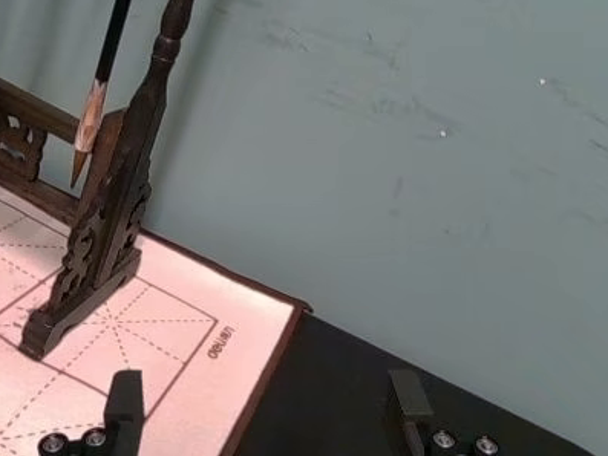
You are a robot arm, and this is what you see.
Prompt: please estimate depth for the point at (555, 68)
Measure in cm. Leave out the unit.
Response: 37.4

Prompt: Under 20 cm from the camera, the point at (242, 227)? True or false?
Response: false

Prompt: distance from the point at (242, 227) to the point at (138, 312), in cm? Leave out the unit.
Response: 10.8

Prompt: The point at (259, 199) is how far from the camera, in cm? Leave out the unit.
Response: 43.1

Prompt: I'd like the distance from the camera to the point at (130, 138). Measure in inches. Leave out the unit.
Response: 11.5

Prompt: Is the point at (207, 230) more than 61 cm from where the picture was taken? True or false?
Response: false

